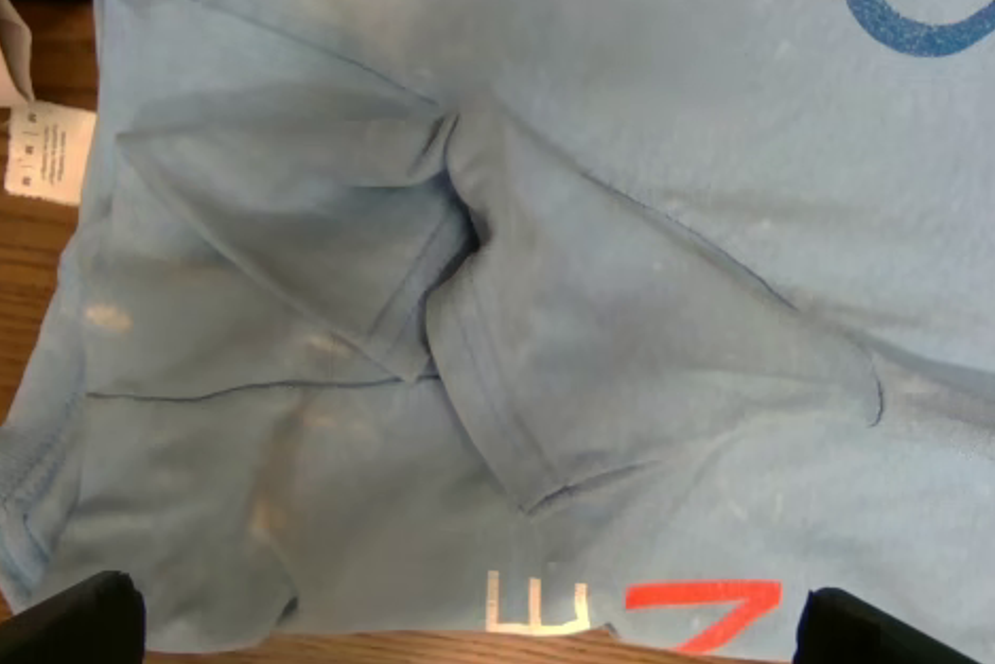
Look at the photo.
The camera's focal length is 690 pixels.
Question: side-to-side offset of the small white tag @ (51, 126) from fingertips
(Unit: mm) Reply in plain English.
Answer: It's 119 millimetres left.

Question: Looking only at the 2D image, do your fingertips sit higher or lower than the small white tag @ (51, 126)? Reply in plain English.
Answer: In the 2D image, the fingertips appear lower than the small white tag @ (51, 126).

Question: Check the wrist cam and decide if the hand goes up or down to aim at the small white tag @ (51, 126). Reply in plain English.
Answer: The answer is up.

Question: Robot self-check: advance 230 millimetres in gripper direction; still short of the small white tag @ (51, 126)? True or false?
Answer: False

